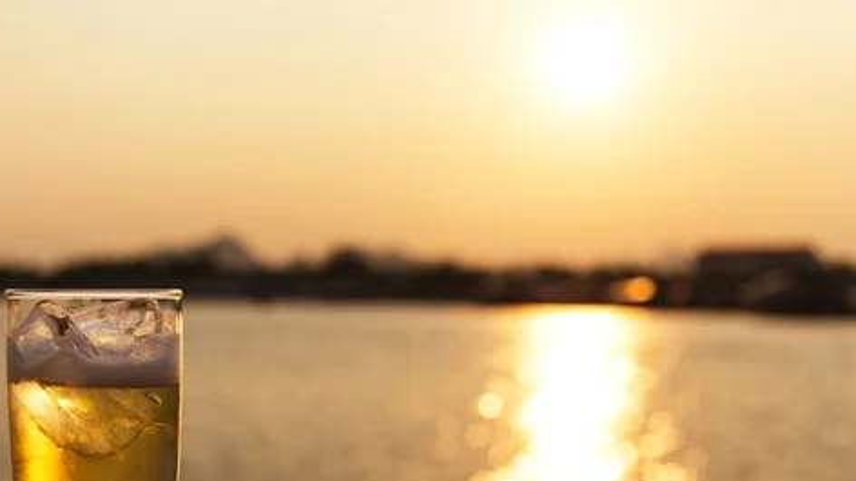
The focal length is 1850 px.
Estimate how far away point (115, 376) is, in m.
0.69
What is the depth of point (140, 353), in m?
0.70
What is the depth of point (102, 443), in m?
0.69
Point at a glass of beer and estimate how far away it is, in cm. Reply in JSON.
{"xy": [93, 472], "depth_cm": 69.0}
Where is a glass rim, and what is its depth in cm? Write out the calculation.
Location: (95, 293)
Edges: (6, 293), (182, 294)
Apparent size = sqrt((182 - 6)^2 + (294 - 293)^2) = 176 px
True size ≈ 6.7 cm
Depth = focal length * true size / apparent size = 1850 * 6.7 / 176 = 70.4 cm
